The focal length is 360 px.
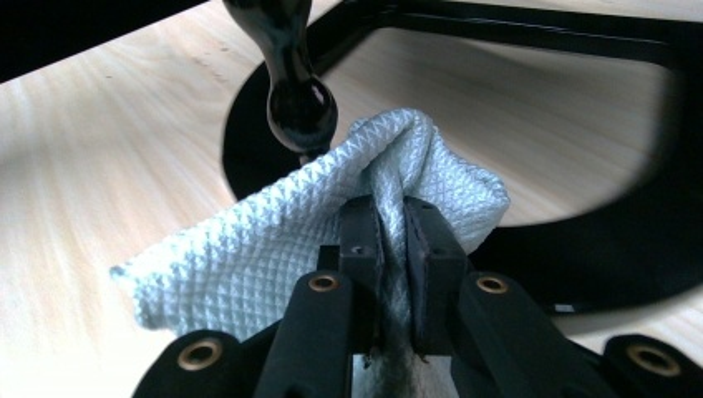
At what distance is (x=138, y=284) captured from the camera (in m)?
0.090

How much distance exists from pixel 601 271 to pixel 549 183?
45 millimetres

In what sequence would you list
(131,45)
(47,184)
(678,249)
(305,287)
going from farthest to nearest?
(131,45), (47,184), (678,249), (305,287)

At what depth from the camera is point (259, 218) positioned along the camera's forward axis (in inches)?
3.65

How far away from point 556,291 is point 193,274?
119 millimetres

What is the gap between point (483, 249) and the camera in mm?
138

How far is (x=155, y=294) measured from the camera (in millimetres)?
90

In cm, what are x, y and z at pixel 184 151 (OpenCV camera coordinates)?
(-9.8, -2.8, 21.1)

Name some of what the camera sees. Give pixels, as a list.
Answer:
- white waffle-weave cloth (332, 224)
- thin knobbly black post (290, 75)

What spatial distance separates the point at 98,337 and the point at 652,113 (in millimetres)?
274

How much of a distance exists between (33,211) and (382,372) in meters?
0.215

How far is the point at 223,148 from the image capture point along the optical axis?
208 millimetres

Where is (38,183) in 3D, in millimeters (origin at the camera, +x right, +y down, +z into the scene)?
(-182, -9, 209)

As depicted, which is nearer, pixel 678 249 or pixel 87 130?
pixel 678 249

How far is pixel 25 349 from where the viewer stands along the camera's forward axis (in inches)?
5.58

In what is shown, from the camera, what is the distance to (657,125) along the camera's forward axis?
0.577 ft

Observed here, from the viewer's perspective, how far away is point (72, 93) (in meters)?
0.277

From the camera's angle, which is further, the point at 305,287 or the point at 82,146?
the point at 82,146
